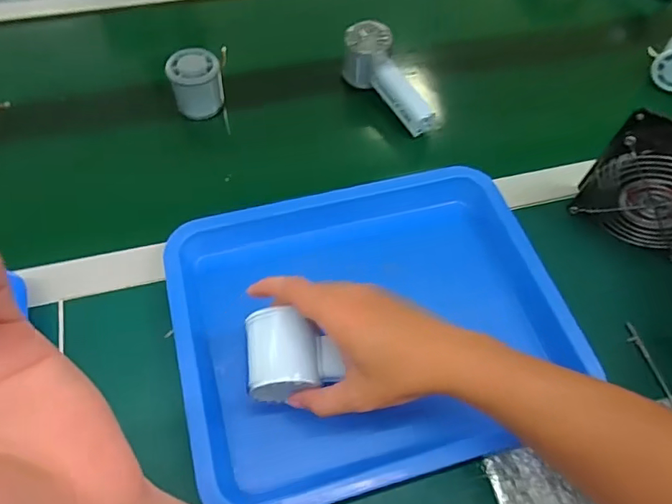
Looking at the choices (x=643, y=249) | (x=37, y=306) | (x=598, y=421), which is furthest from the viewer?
(x=643, y=249)

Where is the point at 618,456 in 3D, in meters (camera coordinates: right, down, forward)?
(0.175, 0.127, 0.323)

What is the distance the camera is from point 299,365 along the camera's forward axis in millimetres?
368

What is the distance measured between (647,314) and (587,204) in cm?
12.1

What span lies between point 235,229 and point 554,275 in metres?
0.347

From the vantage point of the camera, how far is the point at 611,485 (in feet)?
1.089

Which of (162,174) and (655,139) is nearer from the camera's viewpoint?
(655,139)

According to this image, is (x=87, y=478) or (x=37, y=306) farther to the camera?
(x=37, y=306)

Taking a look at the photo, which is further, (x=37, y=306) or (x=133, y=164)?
(x=133, y=164)

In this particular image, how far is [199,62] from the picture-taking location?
1.851 ft

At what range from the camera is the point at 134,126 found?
821 mm

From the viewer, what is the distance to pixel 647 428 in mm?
313

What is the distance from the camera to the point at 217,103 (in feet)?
1.960

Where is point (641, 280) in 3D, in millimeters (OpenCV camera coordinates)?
(302, 28, 516)

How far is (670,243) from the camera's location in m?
0.498

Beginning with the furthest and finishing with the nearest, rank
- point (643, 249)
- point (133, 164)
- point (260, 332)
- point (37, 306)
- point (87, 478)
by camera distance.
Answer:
point (133, 164), point (643, 249), point (37, 306), point (260, 332), point (87, 478)

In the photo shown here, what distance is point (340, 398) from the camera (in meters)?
0.351

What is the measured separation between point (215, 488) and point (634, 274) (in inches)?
17.34

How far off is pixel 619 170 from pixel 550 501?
0.299 m

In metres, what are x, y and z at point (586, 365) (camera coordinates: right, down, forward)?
(0.205, 0.093, 0.427)

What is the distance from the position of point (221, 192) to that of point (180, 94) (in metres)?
0.366

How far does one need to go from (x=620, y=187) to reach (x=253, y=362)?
379 mm

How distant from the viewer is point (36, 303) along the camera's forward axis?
17.28 inches
